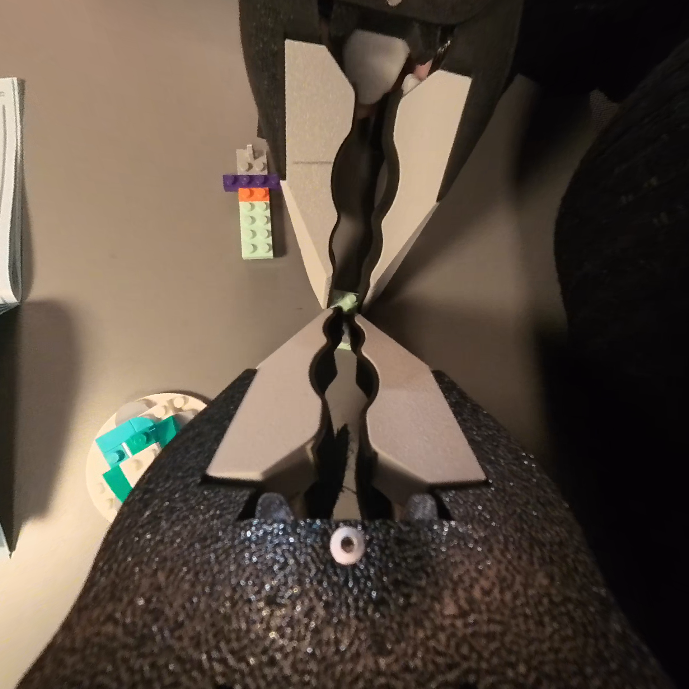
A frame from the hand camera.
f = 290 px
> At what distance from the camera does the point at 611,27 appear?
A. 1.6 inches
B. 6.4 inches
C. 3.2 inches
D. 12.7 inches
B. 6.4 inches
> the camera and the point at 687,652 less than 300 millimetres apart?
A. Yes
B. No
A. Yes
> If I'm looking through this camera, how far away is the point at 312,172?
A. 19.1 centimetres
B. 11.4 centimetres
B. 11.4 centimetres
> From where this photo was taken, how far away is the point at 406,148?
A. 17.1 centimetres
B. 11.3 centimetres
B. 11.3 centimetres
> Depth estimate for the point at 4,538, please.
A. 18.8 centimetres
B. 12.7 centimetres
B. 12.7 centimetres
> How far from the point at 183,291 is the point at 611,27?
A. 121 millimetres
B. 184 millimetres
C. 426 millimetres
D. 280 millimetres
D. 280 millimetres
